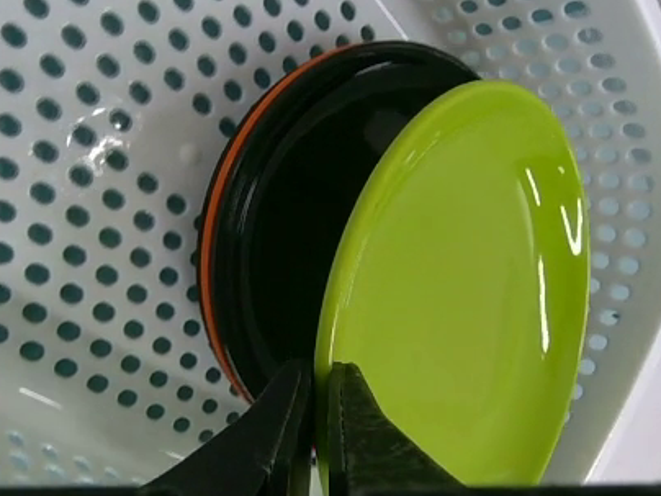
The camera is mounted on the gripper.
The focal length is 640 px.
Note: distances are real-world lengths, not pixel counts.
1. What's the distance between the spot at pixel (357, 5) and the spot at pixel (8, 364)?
~0.172 m
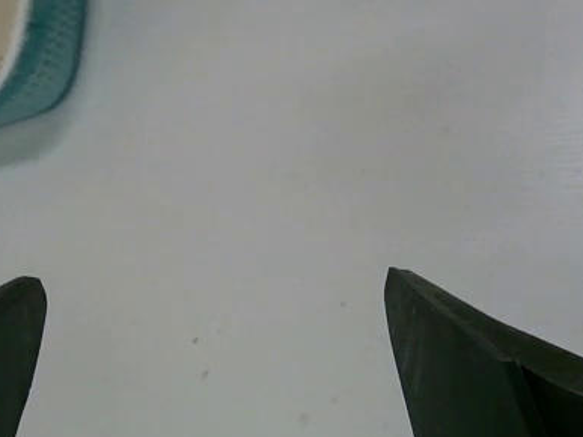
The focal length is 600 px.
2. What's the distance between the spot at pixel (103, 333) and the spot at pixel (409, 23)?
~0.353 m
